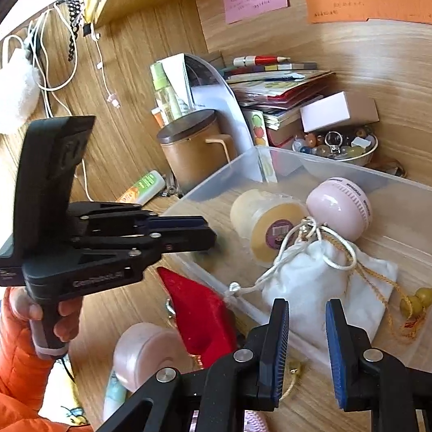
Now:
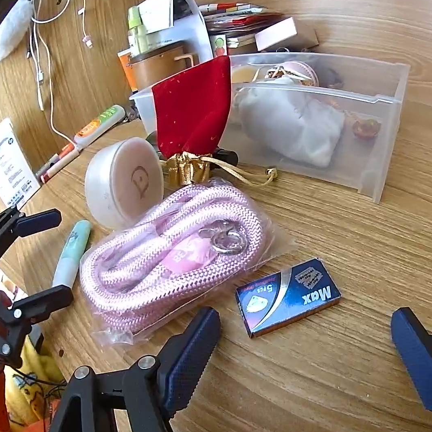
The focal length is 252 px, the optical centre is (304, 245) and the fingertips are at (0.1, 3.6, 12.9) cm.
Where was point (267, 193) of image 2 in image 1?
[289, 395]
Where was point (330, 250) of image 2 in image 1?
out of view
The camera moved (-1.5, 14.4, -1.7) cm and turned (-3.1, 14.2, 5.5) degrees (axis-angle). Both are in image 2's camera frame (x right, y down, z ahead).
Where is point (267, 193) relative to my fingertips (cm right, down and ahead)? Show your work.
In image 1: (289, 395)
Lens distortion: too large to triangulate
Depth by eye ≈ 18.4 cm
Right of the camera = (x - centre x) · depth / focal length = (267 - 304) · 18.4 / 252 = -2.7 cm
Down from the camera = (y - centre y) · depth / focal length = (193 - 245) · 18.4 / 252 = -3.8 cm
Offset = (right, down, depth) - fingertips = (-2.7, -3.8, 18.4) - (0.1, 3.6, 12.9) = (-2.8, -7.4, 5.5) cm
If I closed now, would that point be between the fingertips? no
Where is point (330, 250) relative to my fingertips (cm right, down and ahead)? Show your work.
In image 1: out of view, so can't triangulate
Depth by eye ≈ 14.9 cm
Right of the camera = (x - centre x) · depth / focal length = (330 - 304) · 14.9 / 252 = 1.5 cm
Down from the camera = (y - centre y) · depth / focal length = (250 - 245) · 14.9 / 252 = 0.3 cm
Offset = (right, down, depth) - fingertips = (1.5, 0.3, 14.9) - (0.1, 3.6, 12.9) = (1.4, -3.3, 2.0) cm
If I closed now, would that point be between the fingertips? no
